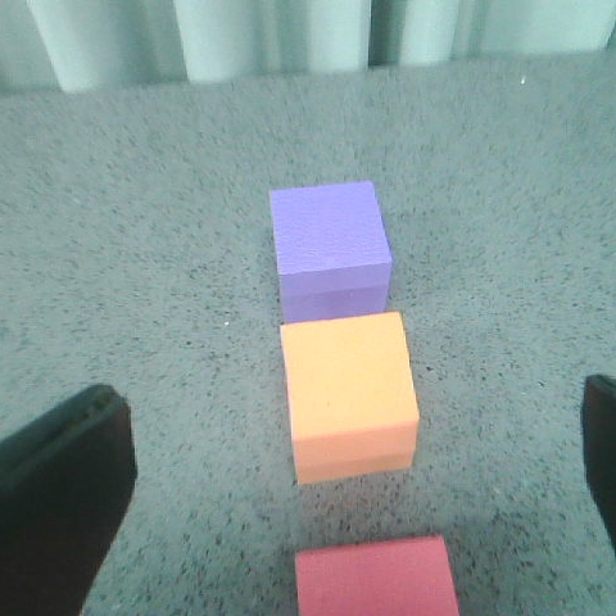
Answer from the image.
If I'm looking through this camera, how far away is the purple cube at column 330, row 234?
340 mm.
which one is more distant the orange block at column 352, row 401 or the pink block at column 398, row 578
The orange block.
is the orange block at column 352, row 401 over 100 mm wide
No.
